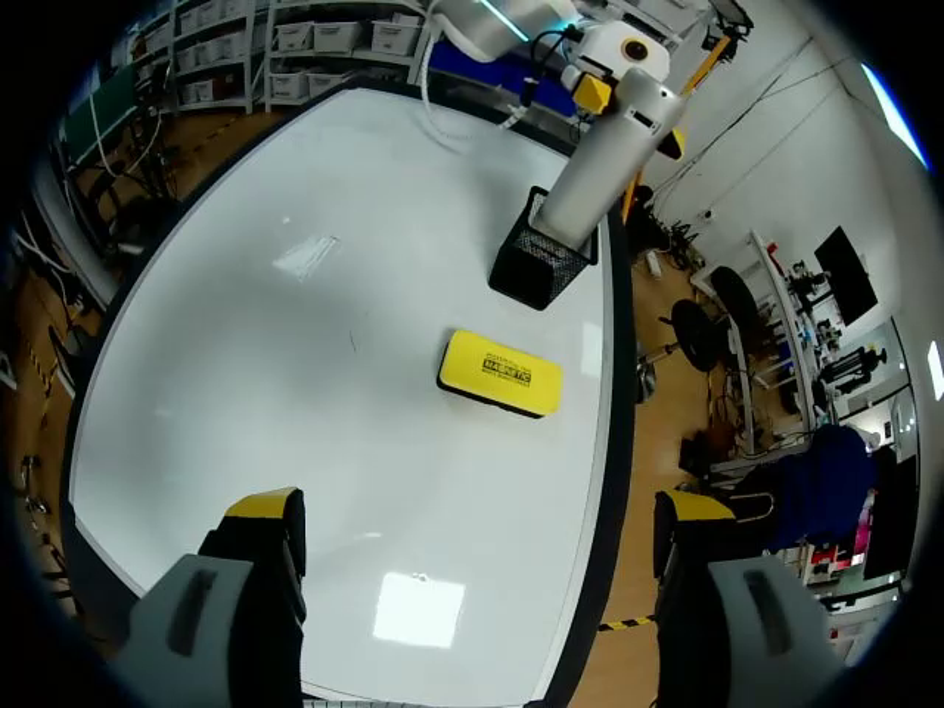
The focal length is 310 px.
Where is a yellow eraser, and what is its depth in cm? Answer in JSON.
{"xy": [483, 369], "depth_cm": 26.7}
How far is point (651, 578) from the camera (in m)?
1.08
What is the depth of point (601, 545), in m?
0.27
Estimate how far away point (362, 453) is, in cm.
23.1
